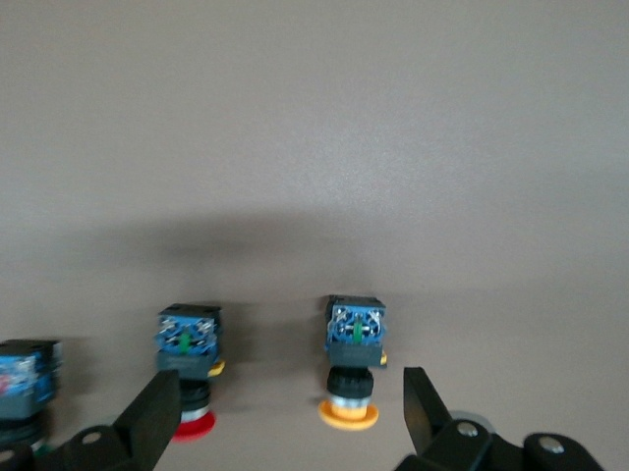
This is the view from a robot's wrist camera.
Query: Gripper pointing at the yellow-capped push-button at (353, 362) with under 3 centimetres of offset from its axis?
(a) Yes
(b) No
Result: (b)
Query: Forward distance along the approach axis, fingertips to the yellow-capped push-button at (353, 362)?
(a) 9.2 centimetres
(b) 4.0 centimetres
(c) 14.1 centimetres
(d) 6.1 centimetres
Result: (d)
